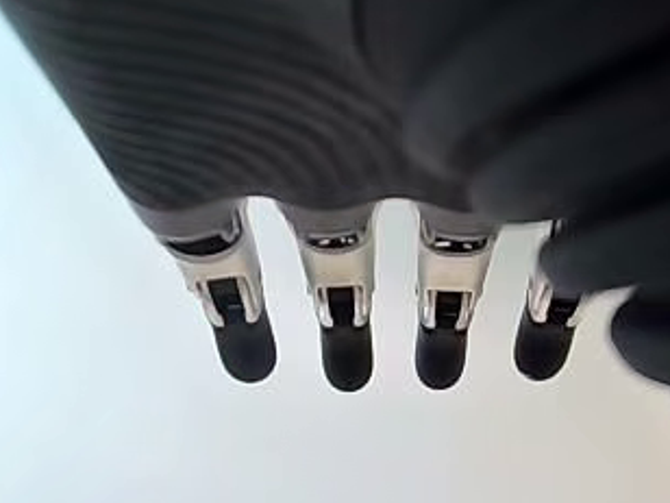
Checking the spot at pixel (575, 120) against the spot at pixel (323, 266), the one with less depth is the spot at pixel (575, 120).
Checking the spot at pixel (42, 482) against the spot at pixel (109, 9), the one with less depth is the spot at pixel (109, 9).
Checking the spot at pixel (470, 46) against the spot at pixel (279, 464), the one with less depth is the spot at pixel (470, 46).
